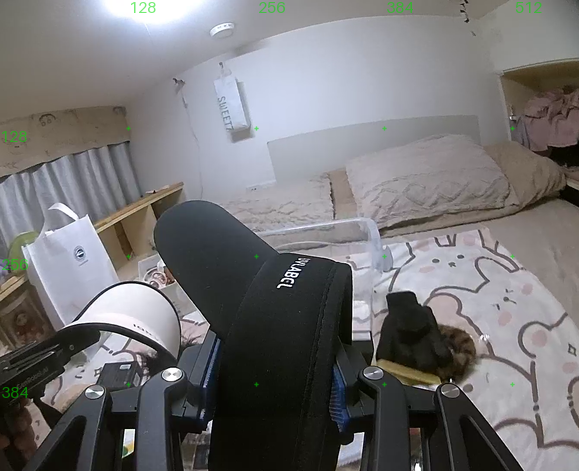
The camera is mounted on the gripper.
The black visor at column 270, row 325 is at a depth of 9.3 centimeters.
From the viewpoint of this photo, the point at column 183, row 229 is 14.6 centimeters away.
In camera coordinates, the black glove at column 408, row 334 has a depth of 41.5 centimeters.
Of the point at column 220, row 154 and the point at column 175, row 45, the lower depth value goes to the point at column 175, row 45.
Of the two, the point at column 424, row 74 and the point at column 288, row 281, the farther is the point at column 424, row 74.
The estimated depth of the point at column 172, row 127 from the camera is 135.5 centimeters.
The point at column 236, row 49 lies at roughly 113.2 centimeters from the camera.
